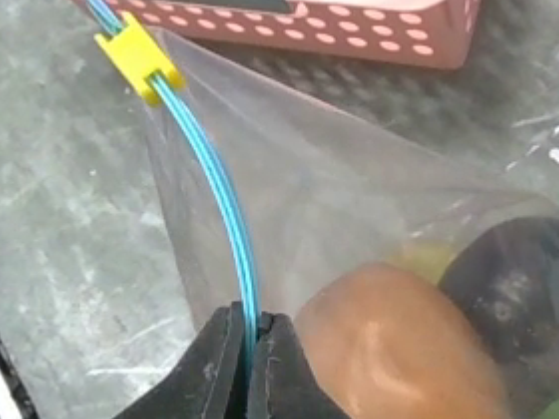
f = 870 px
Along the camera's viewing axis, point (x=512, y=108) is 0.370m out.
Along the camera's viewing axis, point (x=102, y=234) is 0.414m out.
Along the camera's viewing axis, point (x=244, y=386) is 0.110m out.
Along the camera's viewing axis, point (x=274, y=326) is 0.132m out.
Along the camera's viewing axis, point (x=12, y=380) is 0.408m out.
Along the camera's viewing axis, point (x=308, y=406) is 0.098m out.
